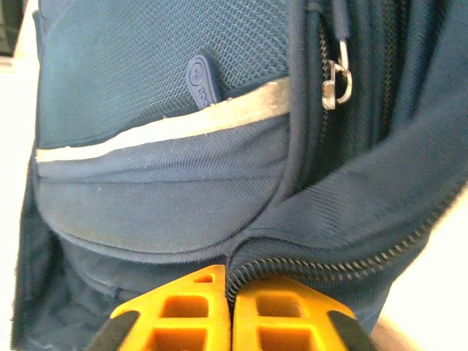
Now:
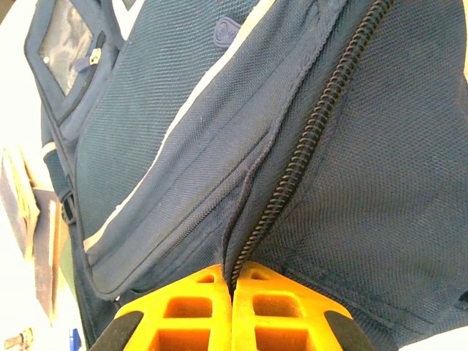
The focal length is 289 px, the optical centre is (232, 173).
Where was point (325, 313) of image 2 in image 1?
on the gripper
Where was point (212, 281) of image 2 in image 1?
on the gripper
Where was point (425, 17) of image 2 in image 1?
out of view
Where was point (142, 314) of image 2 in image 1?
on the gripper
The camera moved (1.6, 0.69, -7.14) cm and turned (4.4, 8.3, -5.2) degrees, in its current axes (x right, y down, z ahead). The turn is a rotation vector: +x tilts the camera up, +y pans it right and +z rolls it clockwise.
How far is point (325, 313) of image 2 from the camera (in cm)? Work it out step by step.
Same point in image 1: it moves with the camera, so can't triangulate
Estimated depth ≈ 6.3 cm
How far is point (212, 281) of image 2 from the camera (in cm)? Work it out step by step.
Same point in image 1: it moves with the camera, so can't triangulate
Estimated depth ≈ 8.1 cm
